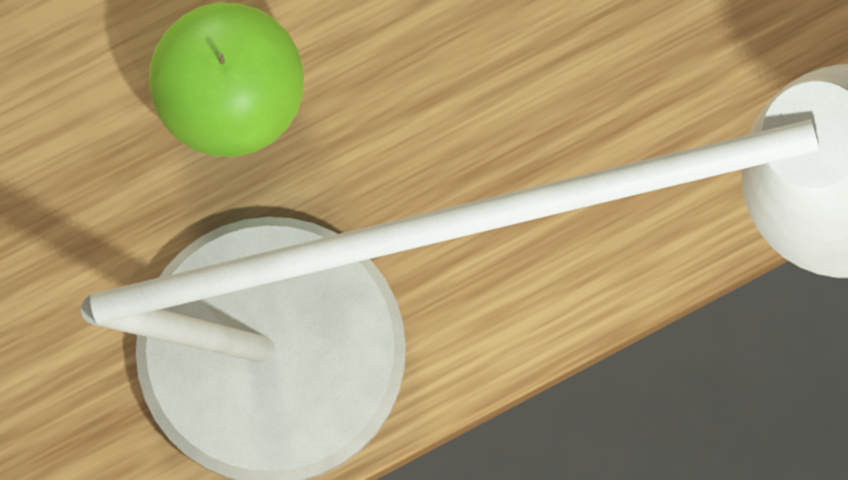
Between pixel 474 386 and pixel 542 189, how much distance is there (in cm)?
23.4

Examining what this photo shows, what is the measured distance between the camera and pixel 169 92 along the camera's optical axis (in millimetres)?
1219

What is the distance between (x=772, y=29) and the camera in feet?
4.208

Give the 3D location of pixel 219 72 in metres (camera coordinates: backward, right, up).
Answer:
(-1.210, -0.089, 0.073)

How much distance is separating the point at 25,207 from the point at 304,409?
0.528 feet

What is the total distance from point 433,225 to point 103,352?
0.267 m

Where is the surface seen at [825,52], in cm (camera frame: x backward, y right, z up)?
(-128.1, 18.6, 8.7)

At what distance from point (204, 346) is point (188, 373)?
0.074 m

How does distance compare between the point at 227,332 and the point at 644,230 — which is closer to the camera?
the point at 227,332

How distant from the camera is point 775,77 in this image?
1.278 meters

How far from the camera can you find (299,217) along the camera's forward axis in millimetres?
1264

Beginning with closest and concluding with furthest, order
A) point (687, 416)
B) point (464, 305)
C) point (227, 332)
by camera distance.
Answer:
point (227, 332) < point (464, 305) < point (687, 416)

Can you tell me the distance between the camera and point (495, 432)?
2.140m

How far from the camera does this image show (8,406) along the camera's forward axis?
1.246 metres

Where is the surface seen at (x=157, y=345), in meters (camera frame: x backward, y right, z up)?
(-1.233, -0.119, -0.047)

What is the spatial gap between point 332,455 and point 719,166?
279mm

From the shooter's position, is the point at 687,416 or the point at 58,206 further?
the point at 687,416

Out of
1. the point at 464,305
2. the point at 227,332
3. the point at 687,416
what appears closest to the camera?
the point at 227,332

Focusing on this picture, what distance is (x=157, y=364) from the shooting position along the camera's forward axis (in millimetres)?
1232

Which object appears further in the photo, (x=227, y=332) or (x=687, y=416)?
(x=687, y=416)

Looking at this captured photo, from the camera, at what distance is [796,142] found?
3.345ft

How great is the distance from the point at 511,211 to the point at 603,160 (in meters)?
0.244

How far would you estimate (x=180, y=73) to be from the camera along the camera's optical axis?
3.985 ft
